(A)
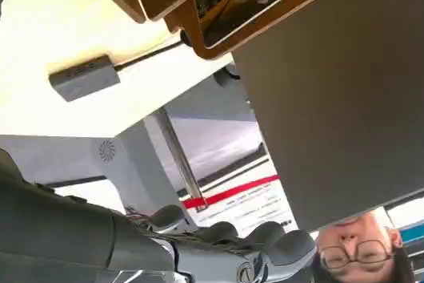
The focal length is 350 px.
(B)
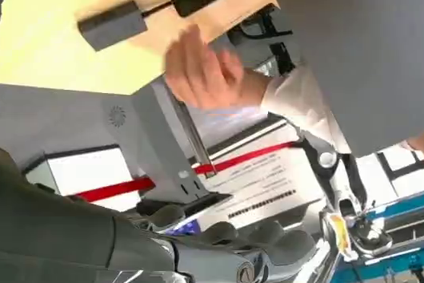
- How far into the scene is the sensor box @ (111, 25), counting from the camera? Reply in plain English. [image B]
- It's about 38.5 cm away.
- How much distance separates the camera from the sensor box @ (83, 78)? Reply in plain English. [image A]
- 39.1 cm, roughly.
